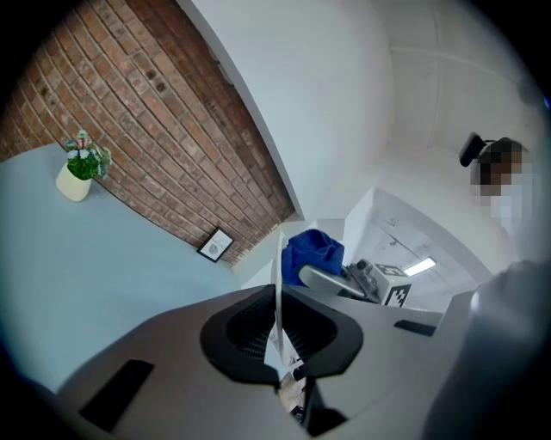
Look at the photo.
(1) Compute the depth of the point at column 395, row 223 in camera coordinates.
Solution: 78.6 inches
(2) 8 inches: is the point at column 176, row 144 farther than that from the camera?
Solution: yes
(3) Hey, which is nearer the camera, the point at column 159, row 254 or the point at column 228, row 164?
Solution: the point at column 159, row 254
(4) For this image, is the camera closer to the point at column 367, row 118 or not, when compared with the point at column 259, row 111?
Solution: no
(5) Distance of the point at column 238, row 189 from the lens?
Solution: 26.6 inches
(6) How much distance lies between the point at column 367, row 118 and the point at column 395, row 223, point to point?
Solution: 87.3 inches
